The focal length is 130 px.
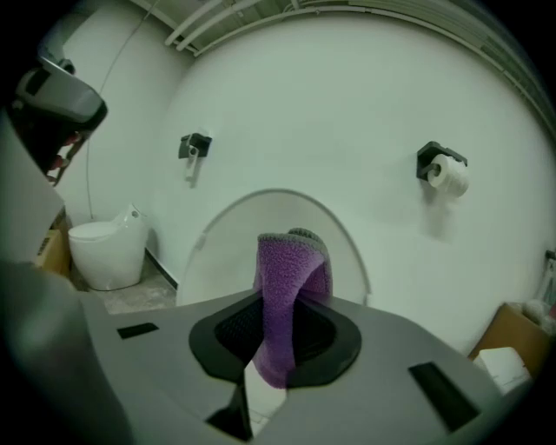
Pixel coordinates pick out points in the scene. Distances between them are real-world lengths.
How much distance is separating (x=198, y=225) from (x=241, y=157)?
43.6 centimetres

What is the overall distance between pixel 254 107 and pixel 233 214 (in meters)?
0.617

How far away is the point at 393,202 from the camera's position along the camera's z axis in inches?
13.36

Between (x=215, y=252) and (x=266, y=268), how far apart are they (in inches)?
7.23

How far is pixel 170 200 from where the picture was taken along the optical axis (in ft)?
2.593

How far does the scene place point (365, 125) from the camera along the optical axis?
35.1cm

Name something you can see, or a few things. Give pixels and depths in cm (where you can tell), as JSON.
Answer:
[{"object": "plain white wall", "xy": [347, 114], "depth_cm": 36.9}, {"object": "white paper roll", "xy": [445, 173]}, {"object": "small dark wall fitting", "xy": [195, 147], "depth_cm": 57.3}]

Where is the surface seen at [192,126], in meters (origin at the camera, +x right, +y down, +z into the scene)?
(-0.600, -0.677, 0.689)

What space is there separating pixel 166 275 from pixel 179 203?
26.57 inches

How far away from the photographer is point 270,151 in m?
0.487

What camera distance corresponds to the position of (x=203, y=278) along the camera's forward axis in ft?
0.787

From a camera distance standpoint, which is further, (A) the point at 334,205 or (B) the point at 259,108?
(B) the point at 259,108

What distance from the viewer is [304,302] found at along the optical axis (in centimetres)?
7.7

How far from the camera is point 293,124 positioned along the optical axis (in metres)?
0.446

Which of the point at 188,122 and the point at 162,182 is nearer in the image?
the point at 188,122

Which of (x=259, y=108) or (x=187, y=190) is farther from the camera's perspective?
(x=187, y=190)

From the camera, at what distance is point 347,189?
0.394 metres

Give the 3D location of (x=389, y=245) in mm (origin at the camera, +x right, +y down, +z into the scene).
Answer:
(356, 69, 348)
